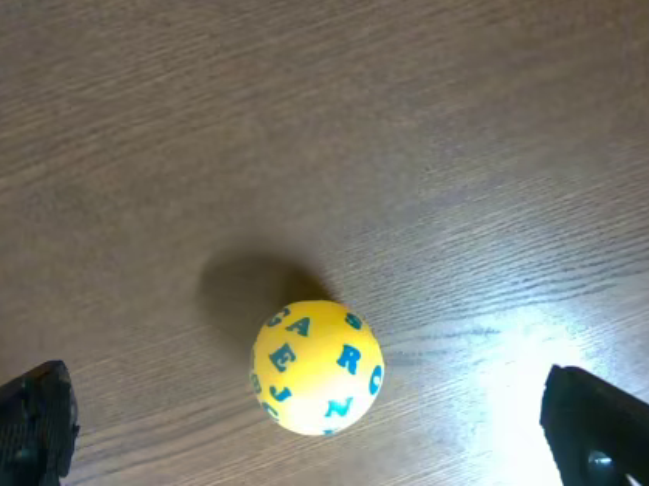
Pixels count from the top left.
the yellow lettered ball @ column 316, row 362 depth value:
0.227 m
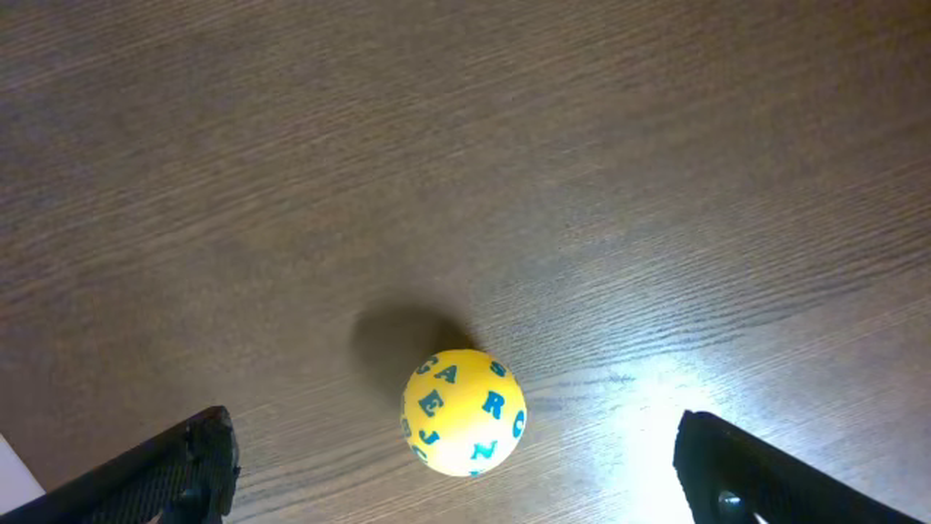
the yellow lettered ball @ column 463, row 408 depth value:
0.227 m
